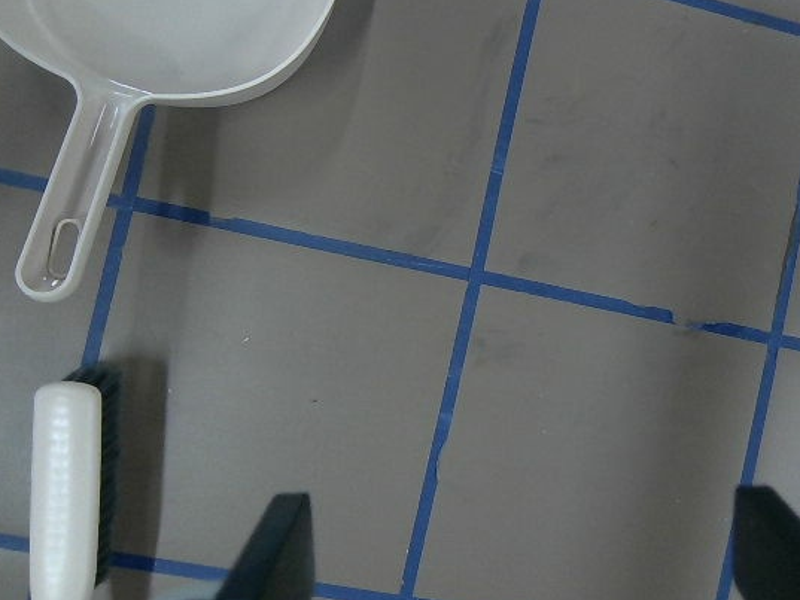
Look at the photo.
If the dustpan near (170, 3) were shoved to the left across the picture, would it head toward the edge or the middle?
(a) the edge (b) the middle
(a)
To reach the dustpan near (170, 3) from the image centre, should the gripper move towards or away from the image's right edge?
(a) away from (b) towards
(a)
